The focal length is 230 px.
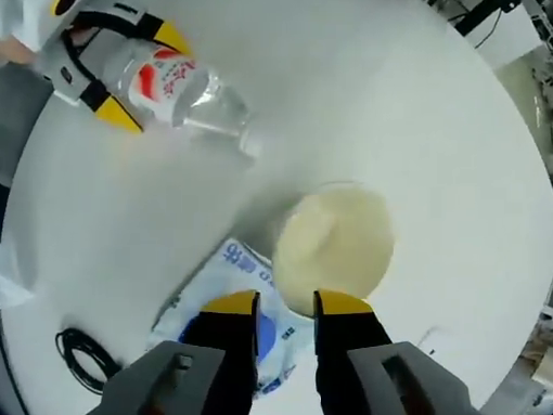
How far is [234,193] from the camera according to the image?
0.186m

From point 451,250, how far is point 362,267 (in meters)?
0.178

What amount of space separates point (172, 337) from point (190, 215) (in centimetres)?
11.7

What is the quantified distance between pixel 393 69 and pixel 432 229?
7.20 inches

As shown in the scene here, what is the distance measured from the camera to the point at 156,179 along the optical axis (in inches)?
7.06

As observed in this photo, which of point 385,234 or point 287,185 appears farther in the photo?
point 287,185

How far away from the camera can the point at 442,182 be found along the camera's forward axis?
0.677 feet

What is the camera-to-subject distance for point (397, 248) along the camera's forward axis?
7.91 inches

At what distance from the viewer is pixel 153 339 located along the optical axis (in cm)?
16.8

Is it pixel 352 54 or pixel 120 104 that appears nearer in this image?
pixel 120 104

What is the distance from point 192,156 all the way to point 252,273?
0.109 meters

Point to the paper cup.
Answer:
[334, 244]

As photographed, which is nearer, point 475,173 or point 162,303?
point 162,303

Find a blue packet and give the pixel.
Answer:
(231,260)

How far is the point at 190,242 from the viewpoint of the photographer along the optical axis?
0.182 m

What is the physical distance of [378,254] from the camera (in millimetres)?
120

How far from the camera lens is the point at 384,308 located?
20.0 cm

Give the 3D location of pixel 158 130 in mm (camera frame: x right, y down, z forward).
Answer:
(-106, -67, 179)

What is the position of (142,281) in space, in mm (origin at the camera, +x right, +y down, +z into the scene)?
(-123, 70, 178)
